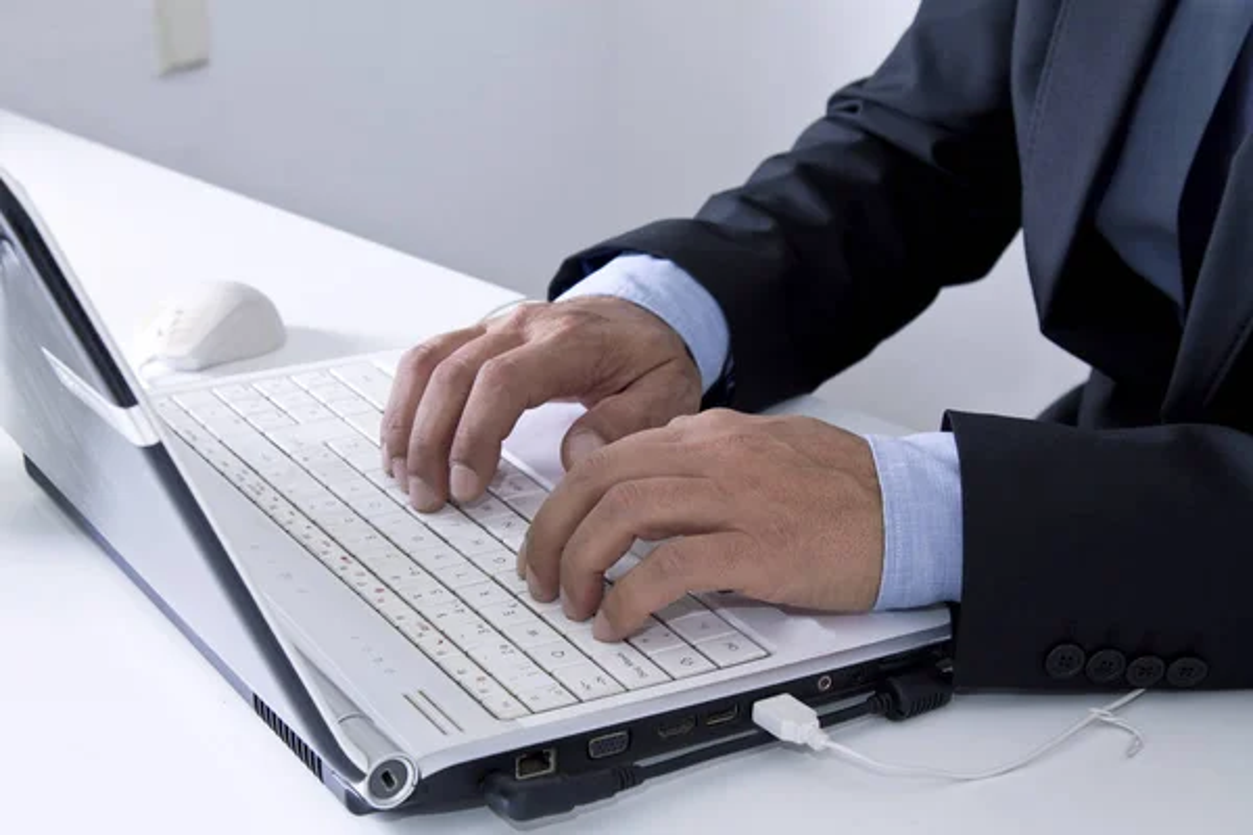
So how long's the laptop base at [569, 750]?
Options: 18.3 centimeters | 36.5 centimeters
36.5 centimeters
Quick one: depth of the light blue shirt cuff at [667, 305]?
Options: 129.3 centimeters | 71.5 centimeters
129.3 centimeters
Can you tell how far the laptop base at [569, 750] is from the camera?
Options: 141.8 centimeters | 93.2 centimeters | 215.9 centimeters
93.2 centimeters
